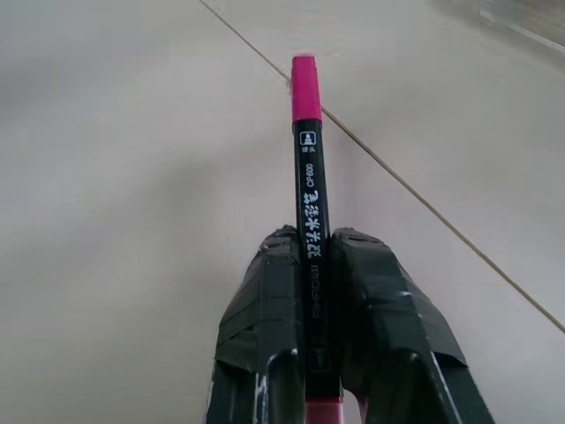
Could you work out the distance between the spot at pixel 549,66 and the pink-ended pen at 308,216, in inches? 6.9 inches.
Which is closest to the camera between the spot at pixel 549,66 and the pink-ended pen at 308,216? The pink-ended pen at 308,216.
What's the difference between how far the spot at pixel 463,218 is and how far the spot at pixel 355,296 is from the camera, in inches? 2.5 inches.
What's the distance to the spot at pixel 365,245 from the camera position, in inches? 3.0 inches.
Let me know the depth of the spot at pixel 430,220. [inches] 5.1 inches.
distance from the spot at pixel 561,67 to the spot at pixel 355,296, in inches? 7.6 inches.
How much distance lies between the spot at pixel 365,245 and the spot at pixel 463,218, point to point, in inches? 2.9 inches.
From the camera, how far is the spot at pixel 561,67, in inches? 6.9 inches.
